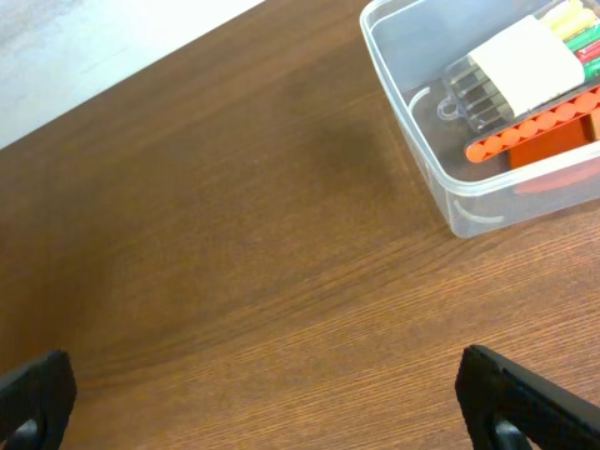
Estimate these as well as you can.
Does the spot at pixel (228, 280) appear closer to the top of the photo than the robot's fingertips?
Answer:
Yes.
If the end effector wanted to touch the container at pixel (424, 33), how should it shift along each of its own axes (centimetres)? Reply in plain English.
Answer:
12.9 centimeters to the right, 6.9 centimeters up and 30.1 centimeters forward to reach the container at pixel (424, 33).
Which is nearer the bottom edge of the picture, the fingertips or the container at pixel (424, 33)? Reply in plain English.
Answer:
The fingertips are nearer the bottom of the picture than the container at pixel (424, 33).
